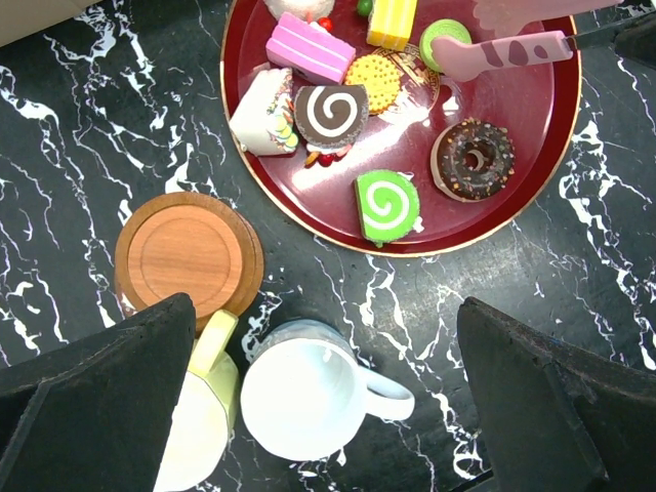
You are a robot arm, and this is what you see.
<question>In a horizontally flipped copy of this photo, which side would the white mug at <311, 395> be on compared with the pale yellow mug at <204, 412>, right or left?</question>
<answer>left</answer>
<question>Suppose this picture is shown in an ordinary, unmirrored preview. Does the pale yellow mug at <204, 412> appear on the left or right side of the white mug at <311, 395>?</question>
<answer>left</answer>
